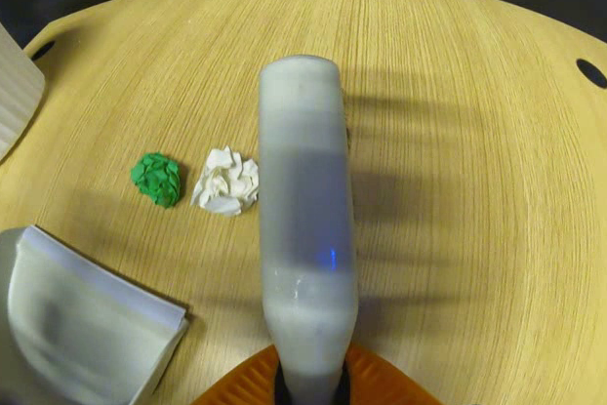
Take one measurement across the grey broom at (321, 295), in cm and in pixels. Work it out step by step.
Real span ≈ 3.5 cm
Edge pixels: (262, 299), (356, 294)
Span in pixels = √((356 - 262)² + (299 - 294)²) = 94 px
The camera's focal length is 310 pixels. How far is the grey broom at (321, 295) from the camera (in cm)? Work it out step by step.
Depth = focal length × real span / span in pixels = 310 × 3.5 / 94 = 11.5 cm
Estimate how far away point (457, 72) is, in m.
0.237
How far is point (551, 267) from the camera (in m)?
0.170
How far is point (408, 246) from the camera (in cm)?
18.7
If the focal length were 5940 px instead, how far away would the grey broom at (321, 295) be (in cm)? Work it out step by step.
Depth = focal length × real span / span in pixels = 5940 × 3.5 / 94 = 221.2 cm
